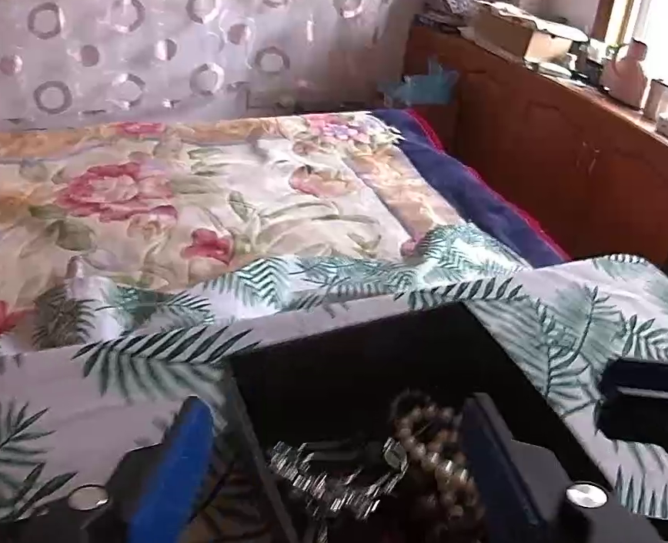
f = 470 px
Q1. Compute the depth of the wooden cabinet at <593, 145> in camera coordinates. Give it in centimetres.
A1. about 130.2 cm

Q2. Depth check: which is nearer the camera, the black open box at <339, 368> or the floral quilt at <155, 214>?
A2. the black open box

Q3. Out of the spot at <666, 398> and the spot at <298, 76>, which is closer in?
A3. the spot at <666, 398>

